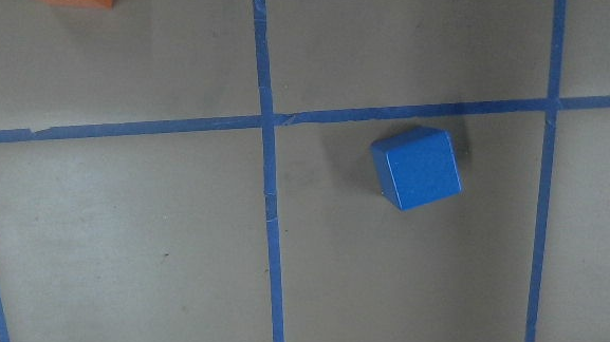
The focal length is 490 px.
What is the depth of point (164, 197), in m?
0.412
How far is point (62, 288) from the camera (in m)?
0.429
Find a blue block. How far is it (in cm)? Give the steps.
Position in the image: (416, 166)
Edge pixels: (407, 132), (425, 203)
Apparent size = sqrt((425 - 407)^2 + (203 - 132)^2) = 73 px
True size ≈ 5.9 cm
Depth = focal length * true size / apparent size = 490 * 5.9 / 73 = 39.6 cm
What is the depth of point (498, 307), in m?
0.452
